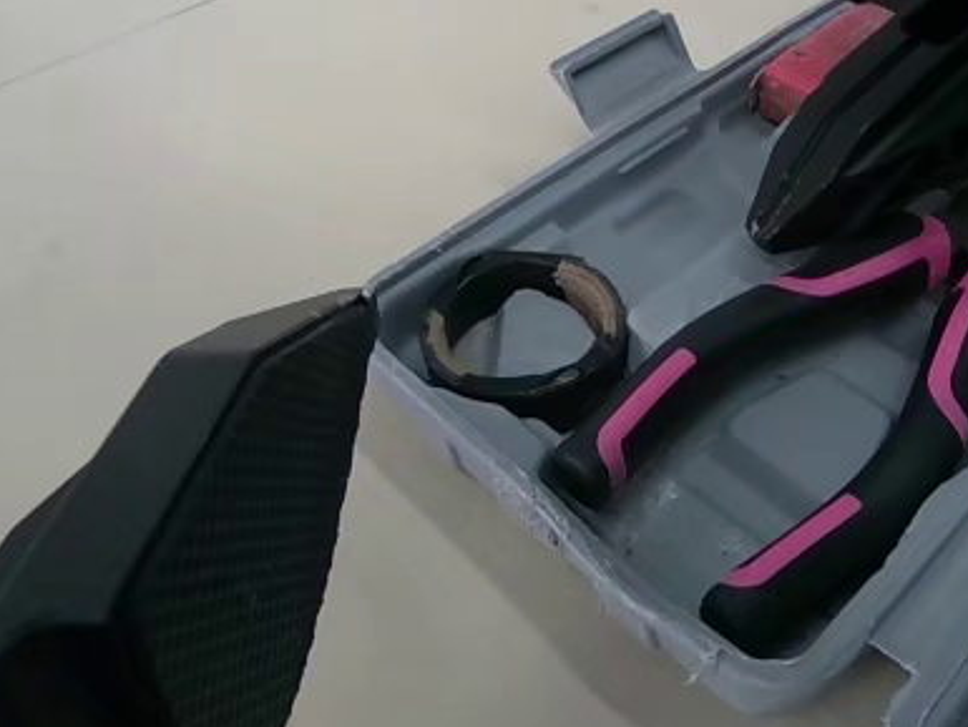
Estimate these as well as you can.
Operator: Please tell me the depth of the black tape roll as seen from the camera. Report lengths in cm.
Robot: 19.3
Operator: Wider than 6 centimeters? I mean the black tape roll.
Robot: No
